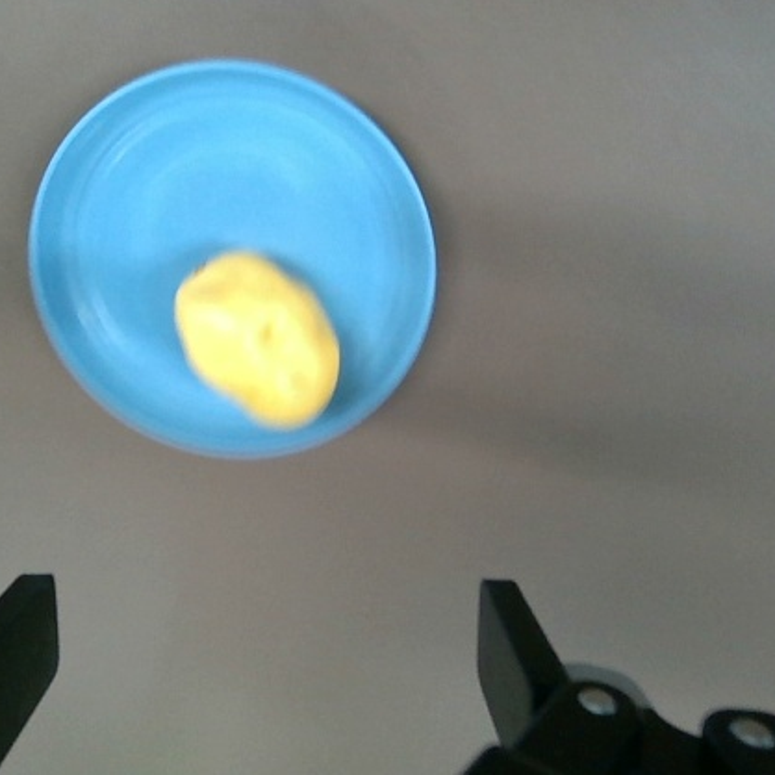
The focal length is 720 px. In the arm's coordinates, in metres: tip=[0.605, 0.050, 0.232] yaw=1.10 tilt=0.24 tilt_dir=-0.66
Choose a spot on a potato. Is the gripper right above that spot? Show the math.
Potato: at (256, 334)
Going straight down, the gripper lands at: (311, 322)
Error right in the image ≈ -0.025 m
Error up in the image ≈ -0.002 m
Image right, in the arm's axes = (cos(yaw), sin(yaw)) = (cos(1.10), sin(1.10)) = (0.454, 0.891)
Image up, in the arm's axes = (-sin(yaw), cos(yaw)) = (-0.891, 0.454)
Move = error right × image right + error up × image up = -0.025 × (0.454, 0.891) + (-0.002) × (-0.891, 0.454) = (-0.010, -0.023) m
Goal = tip + move = (0.605, 0.050) + (-0.010, -0.023) = (0.595, 0.027) m
Length of the move = √((-0.010)² + (-0.023)²) = 0.025 m
Lined up (within 0.02 m)? 0.025 ≥ 0.02, so no
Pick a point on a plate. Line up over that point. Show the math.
Plate: at (212, 158)
Going straight down, the gripper lands at: (311, 322)
Error right in the image ≈ -0.048 m
Error up in the image ≈ 0.073 m
Image right, in the arm's axes = (cos(yaw), sin(yaw)) = (cos(1.10), sin(1.10)) = (0.454, 0.891)
Image up, in the arm's axes = (-sin(yaw), cos(yaw)) = (-0.891, 0.454)
Move = error right × image right + error up × image up = -0.048 × (0.454, 0.891) + 0.073 × (-0.891, 0.454) = (-0.087, -0.010) m
Goal = tip + move = (0.605, 0.050) + (-0.087, -0.010) = (0.518, 0.040) m
Length of the move = √((-0.087)² + (-0.010)²) = 0.088 m
Lined up before the move (within 0.02 m)? 0.088 ≥ 0.02, so no
